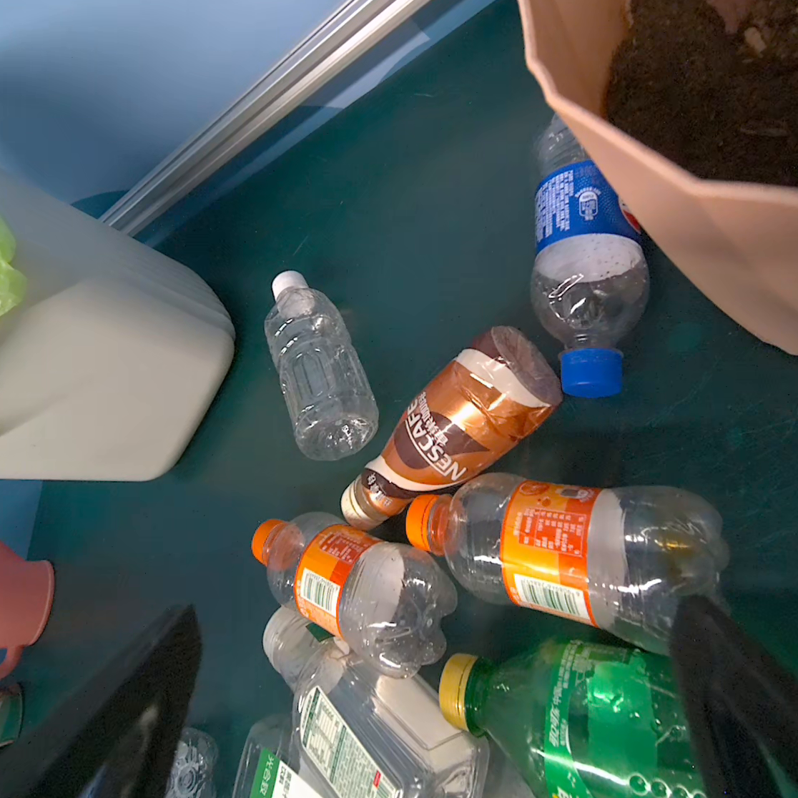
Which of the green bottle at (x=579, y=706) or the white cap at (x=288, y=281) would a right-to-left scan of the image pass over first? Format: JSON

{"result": "the green bottle"}

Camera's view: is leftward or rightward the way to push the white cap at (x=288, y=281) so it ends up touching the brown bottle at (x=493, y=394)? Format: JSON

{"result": "rightward"}

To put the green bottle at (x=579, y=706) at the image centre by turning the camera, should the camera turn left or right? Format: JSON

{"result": "right"}

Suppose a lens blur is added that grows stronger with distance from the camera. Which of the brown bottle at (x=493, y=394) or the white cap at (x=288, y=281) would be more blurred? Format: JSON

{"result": "the white cap"}

